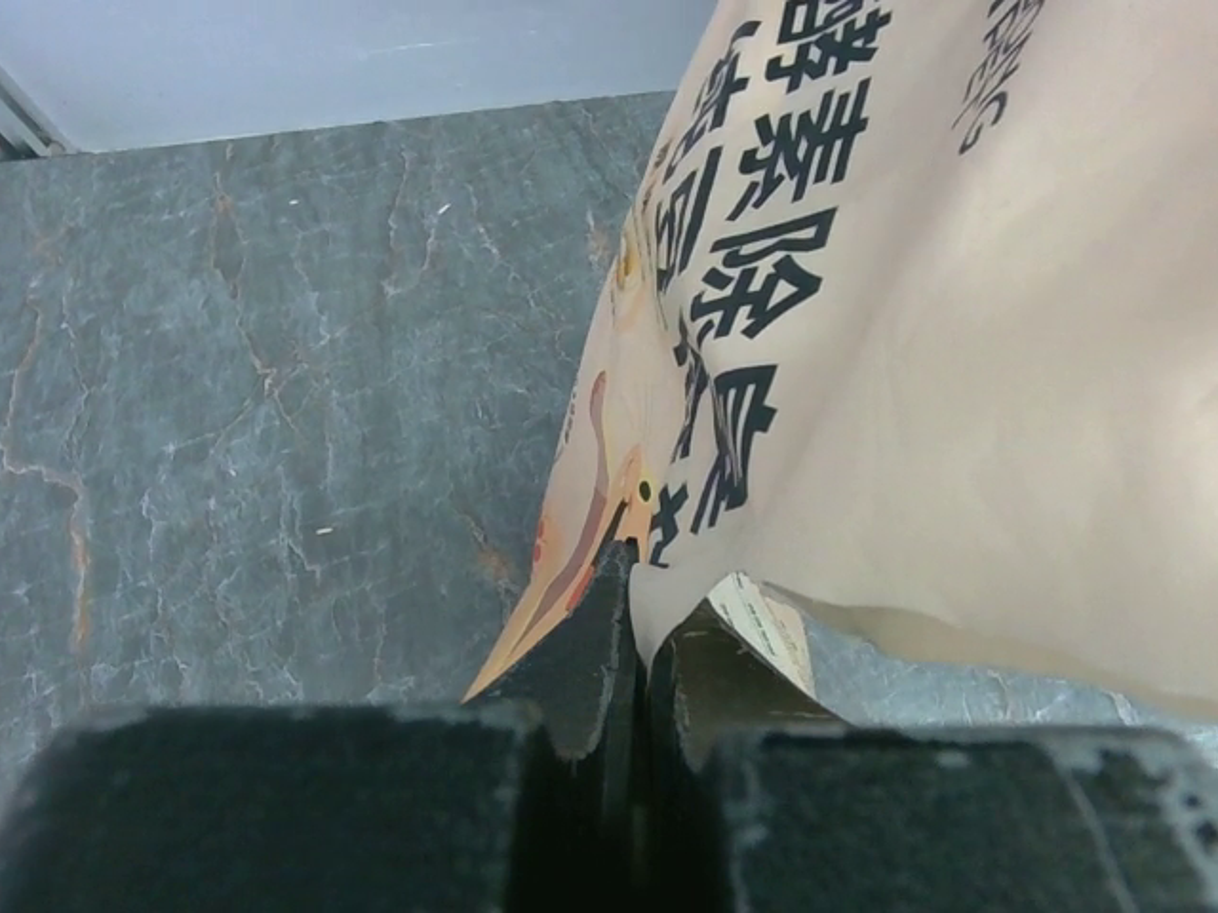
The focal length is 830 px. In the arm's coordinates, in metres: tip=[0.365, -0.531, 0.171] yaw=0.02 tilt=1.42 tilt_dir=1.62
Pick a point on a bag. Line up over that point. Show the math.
Bag: pixel (1017, 366)
Spot straight below the gripper: (720, 739)
Error right in the picture: about 0.046 m
Error up in the picture: about -0.015 m (measured in the arm's xy plane; from this camera angle, the point appears above the landing spot)
Picture right, in the arm's axes = (cos(yaw), sin(yaw)) = (cos(0.02), sin(0.02)) = (1.000, 0.020)
Picture up, in the arm's axes = (-sin(yaw), cos(yaw)) = (-0.020, 1.000)
Move = error right * picture right + error up * picture up = 0.046 * (1.000, 0.020) + (-0.015) * (-0.020, 1.000) = (0.046, -0.014) m
Target = tip + move = (0.365, -0.531) + (0.046, -0.014) = (0.411, -0.545) m
Distance to move = sqrt(0.046^2 + (-0.014)^2) = 0.048 m
Lined up to begin with (within 0.02 m)? 0.048 >= 0.02, so no
